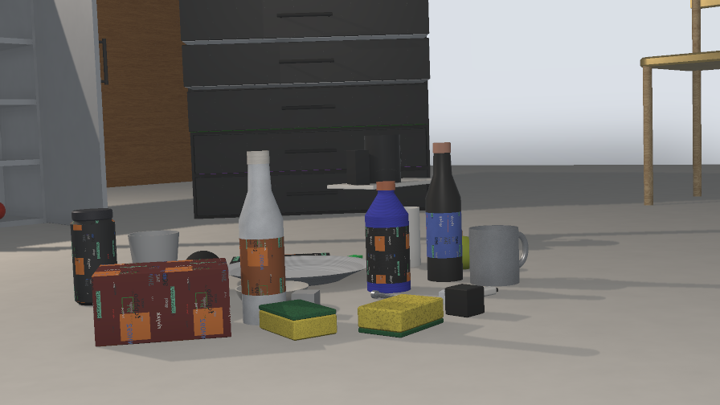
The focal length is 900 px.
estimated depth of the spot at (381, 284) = 4.6 ft
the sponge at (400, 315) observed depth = 3.6 ft
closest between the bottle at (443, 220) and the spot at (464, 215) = the bottle at (443, 220)
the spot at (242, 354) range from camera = 3.4 ft
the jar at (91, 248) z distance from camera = 4.5 ft
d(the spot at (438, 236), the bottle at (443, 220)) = 0.1 ft
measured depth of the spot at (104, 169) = 8.4 ft
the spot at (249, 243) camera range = 3.9 ft
